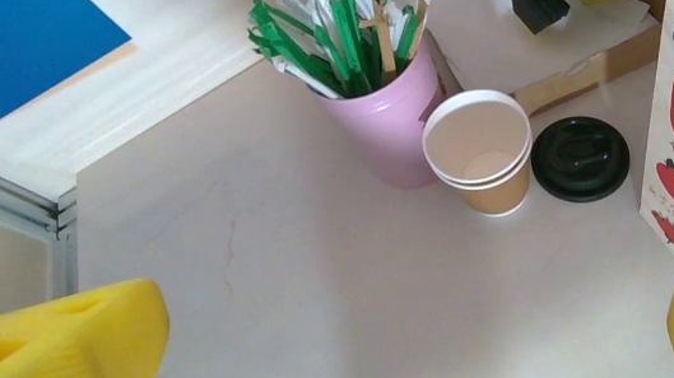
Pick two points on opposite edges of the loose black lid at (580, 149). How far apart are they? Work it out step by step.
Physical span ≈ 8.5 cm
Edges: (580, 116), (580, 203)
Span in the image = 203 - 116 = 87 px
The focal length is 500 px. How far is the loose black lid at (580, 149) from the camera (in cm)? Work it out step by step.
Depth = focal length * physical span / span in the image = 500 * 8.5 / 87 = 48.9 cm
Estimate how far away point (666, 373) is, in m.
0.365
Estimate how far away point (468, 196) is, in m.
0.426
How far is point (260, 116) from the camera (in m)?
0.644
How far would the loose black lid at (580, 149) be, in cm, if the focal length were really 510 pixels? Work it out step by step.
Depth = focal length * physical span / span in the image = 510 * 8.5 / 87 = 49.8 cm
